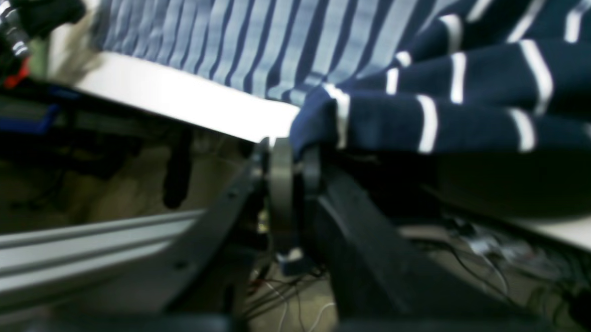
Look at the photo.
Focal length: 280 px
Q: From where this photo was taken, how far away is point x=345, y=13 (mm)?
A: 226 millimetres
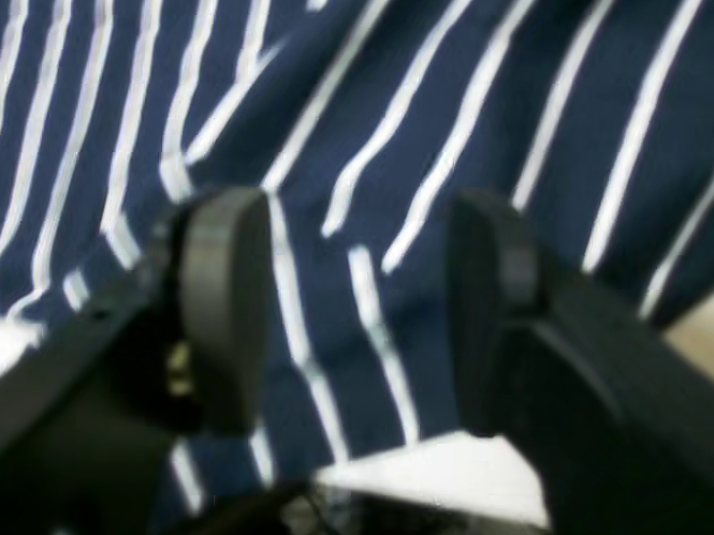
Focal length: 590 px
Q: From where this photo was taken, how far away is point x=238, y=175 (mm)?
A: 227 millimetres
